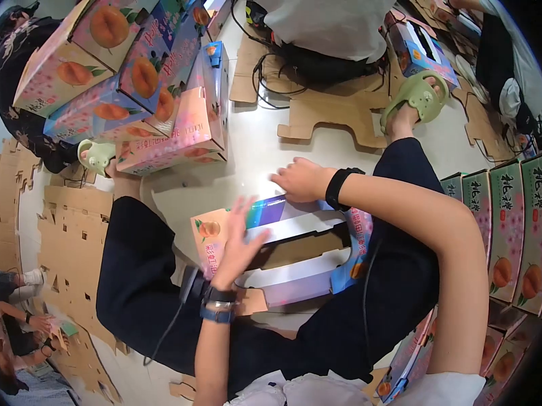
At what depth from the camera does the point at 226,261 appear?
1.068 ft

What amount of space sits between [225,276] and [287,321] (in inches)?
11.46

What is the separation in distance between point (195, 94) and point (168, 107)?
0.223 ft

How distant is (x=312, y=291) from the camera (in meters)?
0.428

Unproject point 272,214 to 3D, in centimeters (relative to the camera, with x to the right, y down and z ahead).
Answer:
(0.4, 2.5, 44.5)

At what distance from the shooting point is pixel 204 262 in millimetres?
444

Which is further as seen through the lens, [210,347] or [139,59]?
[210,347]

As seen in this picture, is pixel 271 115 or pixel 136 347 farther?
pixel 271 115

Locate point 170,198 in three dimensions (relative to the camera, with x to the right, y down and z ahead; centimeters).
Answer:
(-29.1, -1.3, 55.1)

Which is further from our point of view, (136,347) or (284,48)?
(284,48)

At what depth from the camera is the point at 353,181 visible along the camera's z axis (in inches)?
10.67

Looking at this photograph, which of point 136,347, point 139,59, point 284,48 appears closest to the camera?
point 139,59

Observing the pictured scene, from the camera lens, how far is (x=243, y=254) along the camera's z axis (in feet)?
1.074

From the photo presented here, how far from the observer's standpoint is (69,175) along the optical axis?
59.2 centimetres

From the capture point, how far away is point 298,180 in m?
0.353

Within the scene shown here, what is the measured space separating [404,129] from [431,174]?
0.154 meters

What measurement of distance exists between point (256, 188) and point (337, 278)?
0.959ft

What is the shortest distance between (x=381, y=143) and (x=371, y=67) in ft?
0.920

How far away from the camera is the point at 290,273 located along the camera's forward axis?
42.9 centimetres

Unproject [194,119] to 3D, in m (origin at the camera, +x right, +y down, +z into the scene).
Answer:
(-0.146, -0.165, 0.362)

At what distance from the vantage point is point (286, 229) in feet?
1.456

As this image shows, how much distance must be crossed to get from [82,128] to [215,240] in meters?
0.359

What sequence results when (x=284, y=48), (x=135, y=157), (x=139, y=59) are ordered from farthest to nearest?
(x=284, y=48) → (x=135, y=157) → (x=139, y=59)
